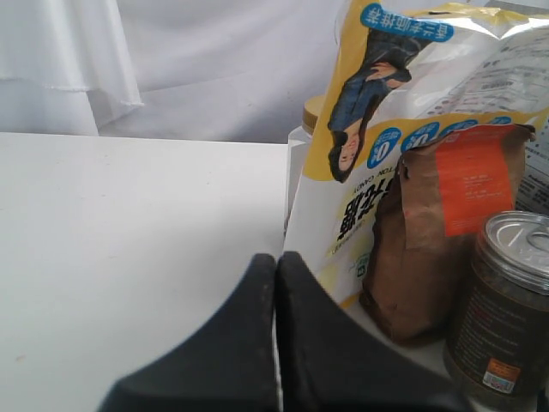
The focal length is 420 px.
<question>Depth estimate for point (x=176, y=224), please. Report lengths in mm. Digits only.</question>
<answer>475</answer>
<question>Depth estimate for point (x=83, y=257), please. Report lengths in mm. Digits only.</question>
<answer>427</answer>
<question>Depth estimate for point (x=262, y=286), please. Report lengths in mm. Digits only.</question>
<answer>94</answer>
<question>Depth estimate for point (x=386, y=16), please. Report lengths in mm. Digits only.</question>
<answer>187</answer>
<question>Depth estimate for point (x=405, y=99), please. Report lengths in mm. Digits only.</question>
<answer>233</answer>
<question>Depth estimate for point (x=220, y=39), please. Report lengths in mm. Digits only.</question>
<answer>659</answer>
